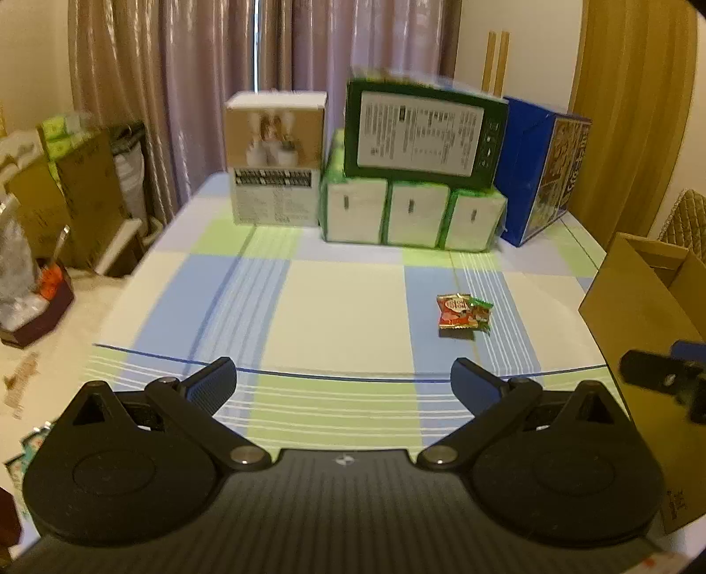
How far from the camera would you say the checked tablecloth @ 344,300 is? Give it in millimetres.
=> About 373 mm.
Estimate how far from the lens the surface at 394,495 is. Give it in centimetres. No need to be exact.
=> Maybe 5 cm.
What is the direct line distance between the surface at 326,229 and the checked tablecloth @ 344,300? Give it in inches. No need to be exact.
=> approx 5 in
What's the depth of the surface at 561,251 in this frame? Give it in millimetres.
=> Depth: 489 mm.
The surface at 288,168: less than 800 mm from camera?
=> yes
